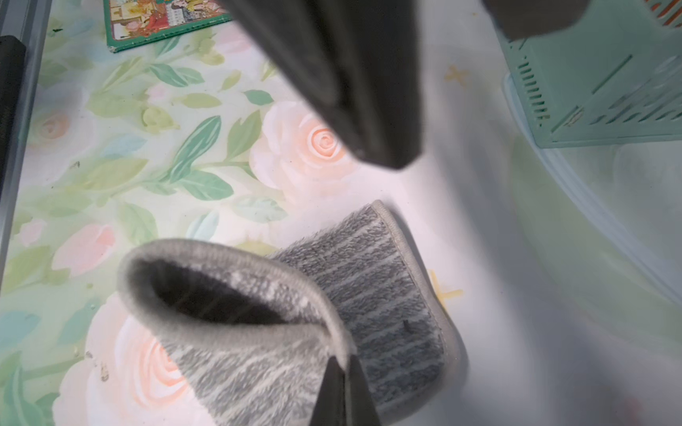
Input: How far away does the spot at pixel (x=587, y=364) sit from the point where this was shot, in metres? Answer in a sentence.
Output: The distance between the lens and the spot at pixel (x=587, y=364) is 0.162 m.
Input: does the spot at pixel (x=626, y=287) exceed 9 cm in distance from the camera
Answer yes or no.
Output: yes
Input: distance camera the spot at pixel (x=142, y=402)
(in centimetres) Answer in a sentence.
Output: The z-distance from the camera to the spot at pixel (x=142, y=402) is 15.6 cm.
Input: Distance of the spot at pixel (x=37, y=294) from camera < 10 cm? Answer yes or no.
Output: no
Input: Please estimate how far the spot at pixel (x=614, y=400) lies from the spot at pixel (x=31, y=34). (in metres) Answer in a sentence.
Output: A string stretched from the spot at pixel (x=614, y=400) to the spot at pixel (x=31, y=34) would measure 0.555 m.
